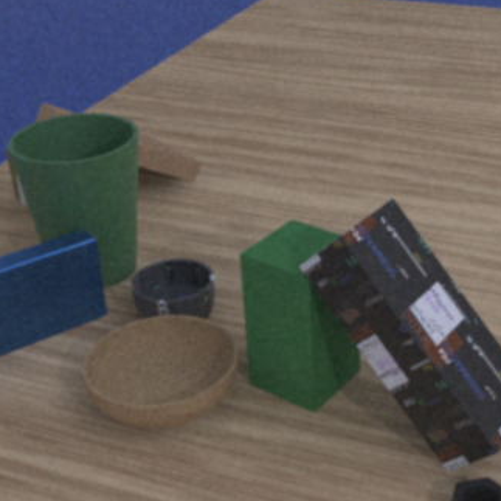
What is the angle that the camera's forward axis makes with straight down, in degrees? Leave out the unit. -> 60
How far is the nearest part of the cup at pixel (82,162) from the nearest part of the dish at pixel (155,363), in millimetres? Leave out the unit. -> 73
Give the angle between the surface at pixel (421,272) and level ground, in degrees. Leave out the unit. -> 46
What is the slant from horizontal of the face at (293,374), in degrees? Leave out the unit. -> 90
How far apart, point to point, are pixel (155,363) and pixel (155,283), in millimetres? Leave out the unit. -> 77
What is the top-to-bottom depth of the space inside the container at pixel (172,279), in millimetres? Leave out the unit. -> 16
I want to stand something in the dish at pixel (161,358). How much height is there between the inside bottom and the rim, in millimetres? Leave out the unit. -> 16
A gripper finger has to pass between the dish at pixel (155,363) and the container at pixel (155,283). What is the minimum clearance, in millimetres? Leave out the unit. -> 13
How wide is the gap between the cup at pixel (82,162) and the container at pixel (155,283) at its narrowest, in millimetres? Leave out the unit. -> 24
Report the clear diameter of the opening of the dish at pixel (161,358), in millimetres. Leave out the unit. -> 76
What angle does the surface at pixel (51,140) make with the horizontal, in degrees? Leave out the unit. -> 83
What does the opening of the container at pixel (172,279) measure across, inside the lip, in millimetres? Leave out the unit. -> 44
